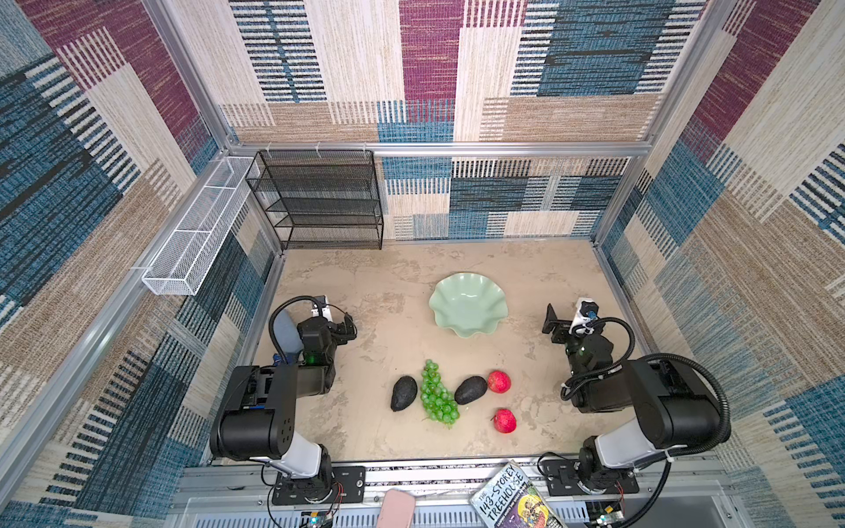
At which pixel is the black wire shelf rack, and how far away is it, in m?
(314, 199), 1.125 m
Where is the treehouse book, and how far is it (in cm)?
(509, 499), 70.9 cm
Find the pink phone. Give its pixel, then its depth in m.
(398, 508), 0.701 m
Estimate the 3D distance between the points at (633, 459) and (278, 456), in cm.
57.8
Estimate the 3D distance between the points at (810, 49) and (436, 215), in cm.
89.4
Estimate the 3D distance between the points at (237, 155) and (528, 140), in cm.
83.7
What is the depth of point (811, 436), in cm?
58.3
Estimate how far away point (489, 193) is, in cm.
112.1
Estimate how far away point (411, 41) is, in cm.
76.4
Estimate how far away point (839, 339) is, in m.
0.538
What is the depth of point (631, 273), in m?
1.084
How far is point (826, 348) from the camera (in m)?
0.555
